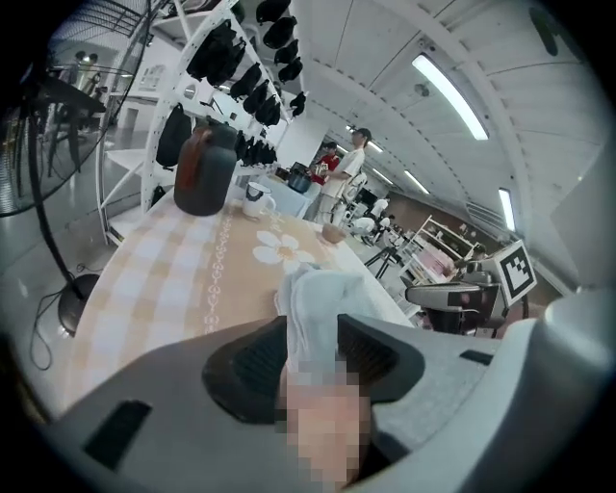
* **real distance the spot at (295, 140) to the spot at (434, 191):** 210.4 inches.
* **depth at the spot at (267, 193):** 16.0 inches.
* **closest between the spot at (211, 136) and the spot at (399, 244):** The spot at (211, 136).
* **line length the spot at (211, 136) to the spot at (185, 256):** 9.4 inches.
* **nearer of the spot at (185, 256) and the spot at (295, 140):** The spot at (185, 256).
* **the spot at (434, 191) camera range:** 158.6 inches.
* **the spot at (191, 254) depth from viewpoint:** 8.5 inches.
